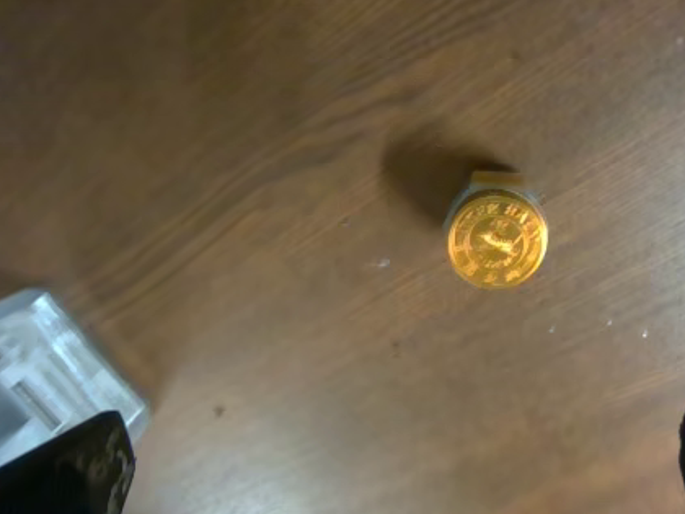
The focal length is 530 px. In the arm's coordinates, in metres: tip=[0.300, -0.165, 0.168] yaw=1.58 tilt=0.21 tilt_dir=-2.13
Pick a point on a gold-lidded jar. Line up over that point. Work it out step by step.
Gold-lidded jar: pixel (496, 221)
Spot straight below the gripper: (442, 236)
Error right in the picture ≈ 0.021 m
Error up in the picture ≈ 0.008 m
Picture right, in the arm's axes = (cos(yaw), sin(yaw)) = (cos(1.58), sin(1.58)) = (-0.009, 1.000)
Picture up, in the arm's axes = (-sin(yaw), cos(yaw)) = (-1.000, -0.009)
Move = error right × picture right + error up × picture up = 0.021 × (-0.009, 1.000) + 0.008 × (-1.000, -0.009) = (-0.008, 0.021) m
Goal = tip + move = (0.300, -0.165) + (-0.008, 0.021) = (0.292, -0.144) m
Length of the move = √((-0.008)² + 0.021²) = 0.022 m
Lined up before the move (within 0.02 m)? 0.022 ≥ 0.02, so no
